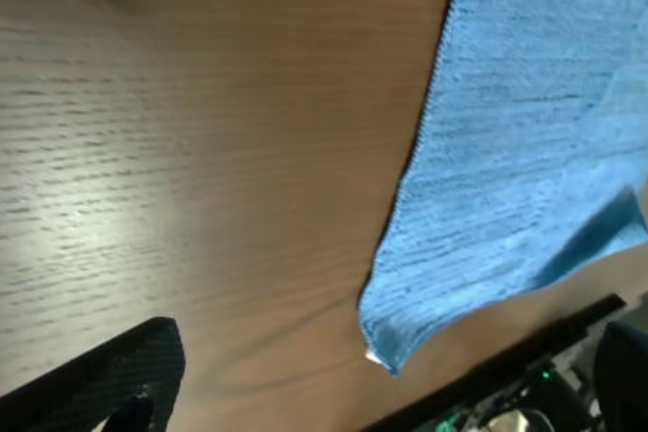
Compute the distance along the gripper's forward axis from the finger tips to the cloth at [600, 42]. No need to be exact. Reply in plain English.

The approach depth from the fingertips to the cloth at [600, 42] is about 19 cm.

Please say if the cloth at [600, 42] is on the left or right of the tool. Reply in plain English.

The cloth at [600, 42] lies to the gripper's right.

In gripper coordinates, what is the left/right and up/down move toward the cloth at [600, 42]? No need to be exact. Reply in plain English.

To line the gripper up with the cloth at [600, 42] in its own frame, it should move 12 cm right and 3 cm up.

